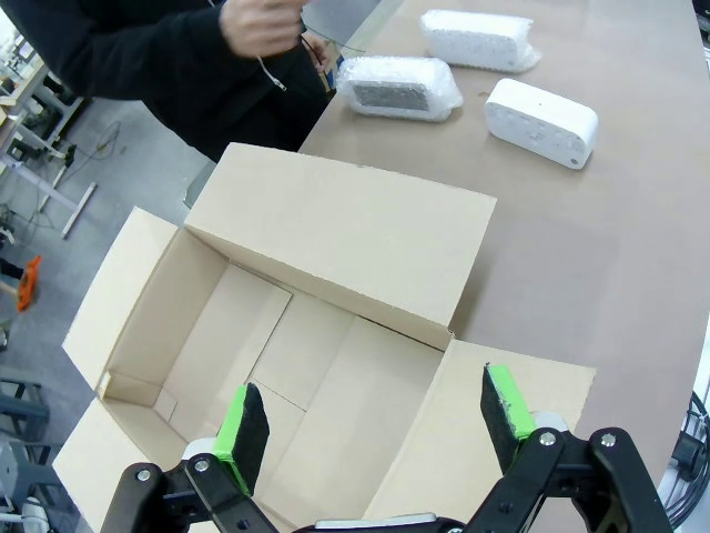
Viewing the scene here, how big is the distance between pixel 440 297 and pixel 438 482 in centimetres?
14.5

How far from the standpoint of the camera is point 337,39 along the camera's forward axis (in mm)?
2235

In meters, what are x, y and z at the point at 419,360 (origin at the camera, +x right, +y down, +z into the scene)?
(0.068, 0.092, 0.407)

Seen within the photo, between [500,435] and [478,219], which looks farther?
[478,219]

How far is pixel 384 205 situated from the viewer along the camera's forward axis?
0.366 meters

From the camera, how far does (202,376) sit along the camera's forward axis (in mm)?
495

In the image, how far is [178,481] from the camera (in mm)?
90

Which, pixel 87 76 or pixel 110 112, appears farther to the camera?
pixel 110 112

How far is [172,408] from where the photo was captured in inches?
19.42

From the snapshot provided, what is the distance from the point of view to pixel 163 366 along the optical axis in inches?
19.94

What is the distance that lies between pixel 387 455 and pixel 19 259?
3.825 metres

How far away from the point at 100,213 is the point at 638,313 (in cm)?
290.5

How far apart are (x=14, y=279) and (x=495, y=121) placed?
3627mm

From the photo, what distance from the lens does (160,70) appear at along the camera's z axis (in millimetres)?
428

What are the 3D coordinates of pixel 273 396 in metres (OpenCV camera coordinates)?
(-0.094, 0.147, 0.449)

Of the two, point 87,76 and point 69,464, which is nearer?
point 69,464

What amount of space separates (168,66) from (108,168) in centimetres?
273.9

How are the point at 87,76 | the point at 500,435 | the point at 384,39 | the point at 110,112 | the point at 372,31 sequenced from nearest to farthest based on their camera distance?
the point at 500,435, the point at 87,76, the point at 384,39, the point at 372,31, the point at 110,112

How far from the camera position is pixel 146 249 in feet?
1.559

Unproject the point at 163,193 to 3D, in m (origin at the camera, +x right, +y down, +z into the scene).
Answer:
(-1.123, -0.457, 2.159)

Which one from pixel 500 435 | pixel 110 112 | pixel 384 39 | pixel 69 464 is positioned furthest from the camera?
pixel 110 112

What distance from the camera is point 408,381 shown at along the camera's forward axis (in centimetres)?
40.2

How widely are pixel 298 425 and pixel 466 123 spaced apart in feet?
1.444
